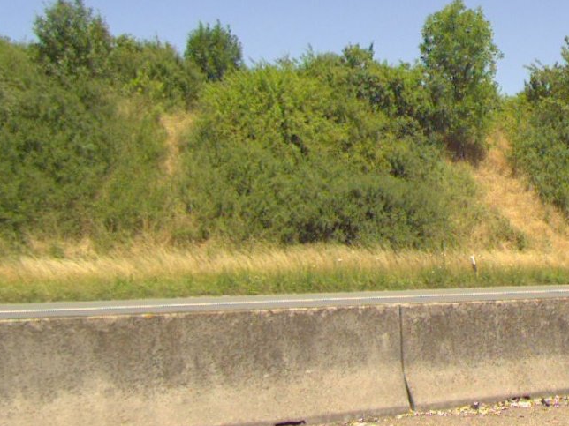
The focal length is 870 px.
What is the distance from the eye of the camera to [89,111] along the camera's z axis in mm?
30572

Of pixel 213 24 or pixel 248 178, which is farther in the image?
pixel 213 24

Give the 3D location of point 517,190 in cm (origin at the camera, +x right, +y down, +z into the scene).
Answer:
(988, -95, 3598)

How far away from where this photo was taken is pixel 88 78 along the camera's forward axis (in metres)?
30.9

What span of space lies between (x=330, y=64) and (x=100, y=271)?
14942 mm

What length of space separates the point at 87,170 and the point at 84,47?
4994 mm

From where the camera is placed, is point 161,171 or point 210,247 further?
point 161,171

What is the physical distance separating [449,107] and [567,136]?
575 cm

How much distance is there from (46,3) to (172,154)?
6.25 m

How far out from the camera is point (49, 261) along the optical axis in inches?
893

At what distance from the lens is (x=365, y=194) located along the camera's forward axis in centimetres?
2967

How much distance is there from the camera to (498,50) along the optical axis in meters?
37.6

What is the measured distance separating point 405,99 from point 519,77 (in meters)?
13.7

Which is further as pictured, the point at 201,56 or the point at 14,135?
the point at 201,56

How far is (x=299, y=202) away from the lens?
1119 inches

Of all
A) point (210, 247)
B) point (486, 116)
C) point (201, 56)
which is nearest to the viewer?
point (210, 247)

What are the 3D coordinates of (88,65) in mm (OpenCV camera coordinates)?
(-6438, -4818, 31517)

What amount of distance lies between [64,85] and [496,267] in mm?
15173

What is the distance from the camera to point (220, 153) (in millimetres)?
30703

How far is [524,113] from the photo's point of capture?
42.0 meters

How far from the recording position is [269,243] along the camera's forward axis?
27585 millimetres

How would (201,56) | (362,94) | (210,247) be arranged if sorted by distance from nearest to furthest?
(210,247) < (362,94) < (201,56)

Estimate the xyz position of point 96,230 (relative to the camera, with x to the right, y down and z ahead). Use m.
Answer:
(-5.18, 0.49, 26.34)
